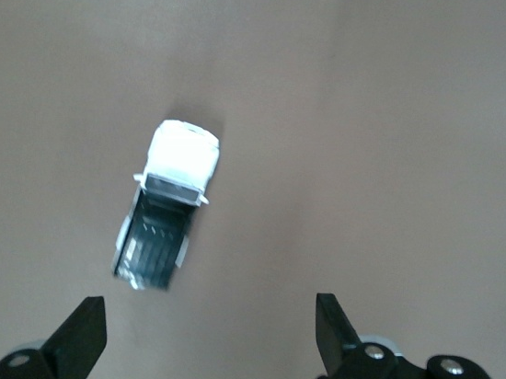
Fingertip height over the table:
14.7 centimetres
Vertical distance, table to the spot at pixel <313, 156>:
0.0 centimetres
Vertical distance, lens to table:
29.6 centimetres
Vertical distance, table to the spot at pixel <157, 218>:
4.3 centimetres
